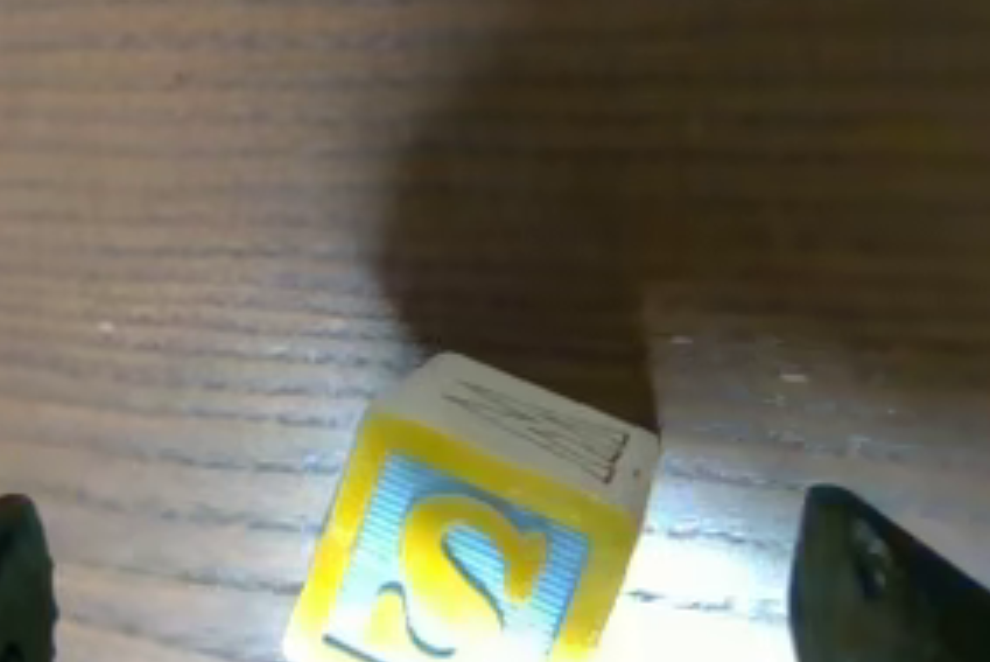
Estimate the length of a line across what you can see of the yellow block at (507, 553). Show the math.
True size ≈ 2.9 cm
Opposite edges: (341, 492), (616, 594)
Apparent size = √((616 - 341)² + (594 - 492)²) = 293 px
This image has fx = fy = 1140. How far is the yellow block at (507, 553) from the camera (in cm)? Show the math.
Distance = focal length × true size / apparent size = 1140 × 2.9 / 293 = 11.3 cm
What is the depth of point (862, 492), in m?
0.131
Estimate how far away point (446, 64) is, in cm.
14.4
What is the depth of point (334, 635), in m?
0.117
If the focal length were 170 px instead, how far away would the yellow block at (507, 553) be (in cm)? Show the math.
Distance = focal length × true size / apparent size = 170 × 2.9 / 293 = 1.7 cm
